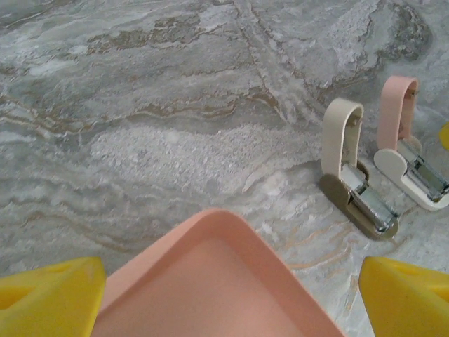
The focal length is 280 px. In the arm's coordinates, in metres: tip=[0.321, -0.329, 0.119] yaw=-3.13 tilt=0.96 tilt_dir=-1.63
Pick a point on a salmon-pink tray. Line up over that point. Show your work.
Salmon-pink tray: pixel (211, 281)
Where the gripper would land: (217, 296)
Error right in the image ≈ -0.004 m
Error up in the image ≈ 0.008 m
Image right, in the arm's axes = (cos(yaw), sin(yaw)) = (cos(-3.13), sin(-3.13)) = (-1.000, -0.012)
Image up, in the arm's axes = (-sin(yaw), cos(yaw)) = (0.012, -1.000)
Move = error right × image right + error up × image up = -0.004 × (-1.000, -0.012) + 0.008 × (0.012, -1.000) = (0.004, -0.008) m
Target = tip + move = (0.321, -0.329) + (0.004, -0.008) = (0.325, -0.337) m
Length of the move = √(0.004² + (-0.008)²) = 0.009 m
Lined up before moving (within 0.02 m)? 0.009 < 0.02, so yes
